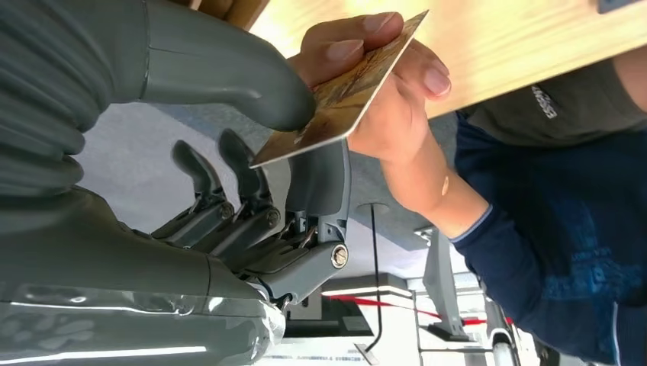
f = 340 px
The spot at (529, 274) lies at roughly 444 millimetres from the camera.
